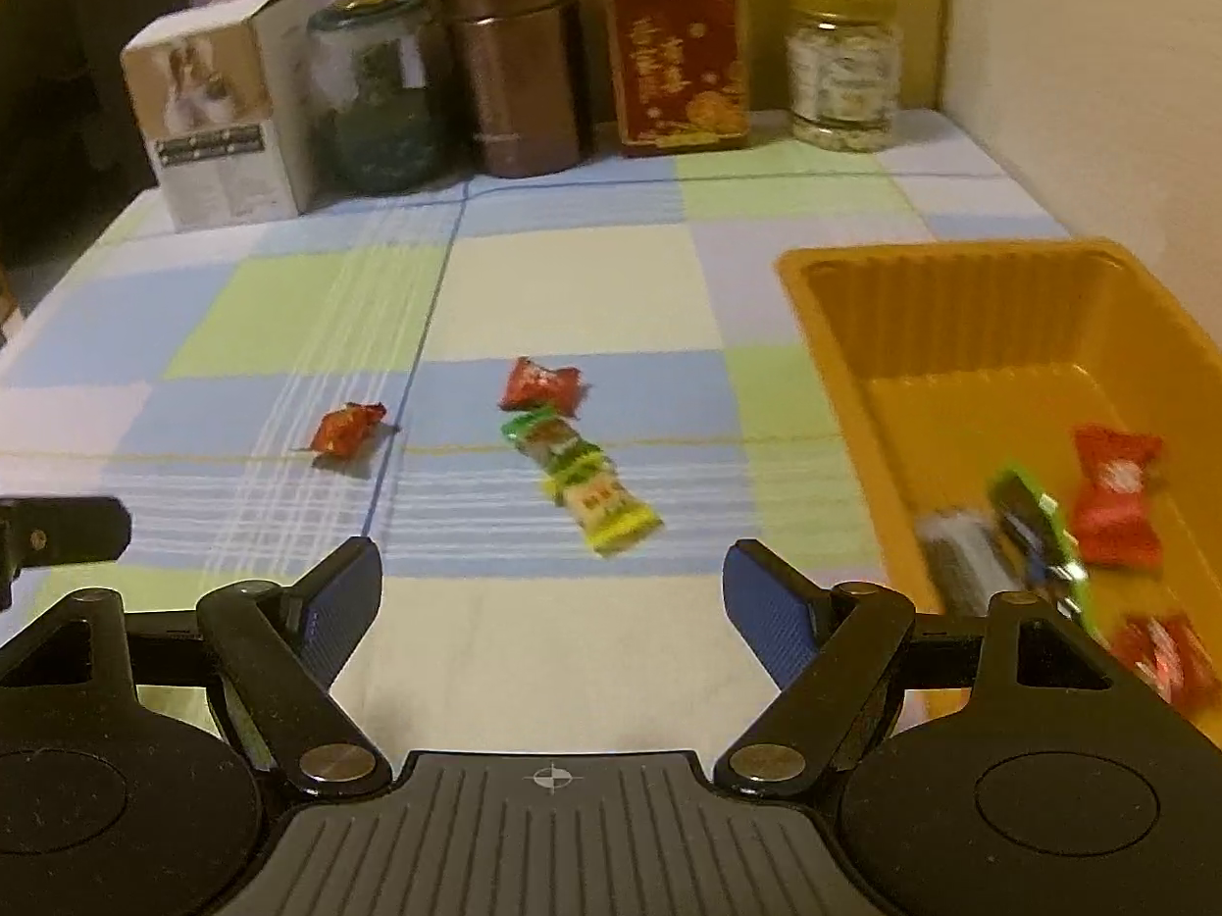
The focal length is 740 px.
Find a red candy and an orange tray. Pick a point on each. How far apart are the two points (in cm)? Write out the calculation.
Red candy: at (534, 384), depth ≈ 36.3 cm
Orange tray: at (964, 363), depth ≈ 33.8 cm
Difference across the image ≈ 22.3 cm
Depth difference = 36.3 − 33.8 = 2.5 cm
Total distance = √(difference across the image² + depth difference²) = √(22.3² + 2.5²) = 22.4 cm
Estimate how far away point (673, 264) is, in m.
0.459
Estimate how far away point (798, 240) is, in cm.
46.5
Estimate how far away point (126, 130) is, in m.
0.738
